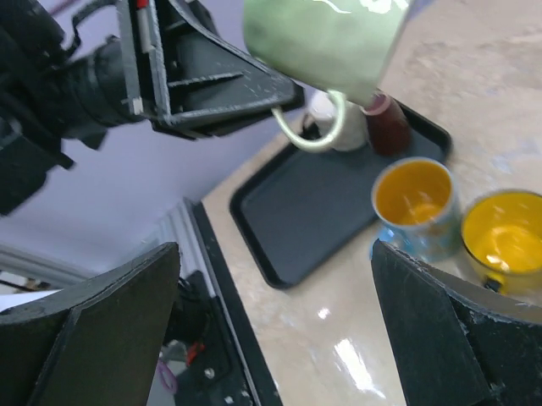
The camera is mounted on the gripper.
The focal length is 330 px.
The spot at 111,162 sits 628 mm from the camera.
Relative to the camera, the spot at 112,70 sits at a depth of 225 mm.
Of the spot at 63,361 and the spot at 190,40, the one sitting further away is the spot at 190,40.
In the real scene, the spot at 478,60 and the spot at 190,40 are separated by 494 mm, point to point.
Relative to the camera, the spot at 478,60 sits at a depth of 517 mm.
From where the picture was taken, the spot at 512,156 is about 425 mm away.
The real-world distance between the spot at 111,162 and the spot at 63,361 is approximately 632 mm.
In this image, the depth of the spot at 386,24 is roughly 167 mm.
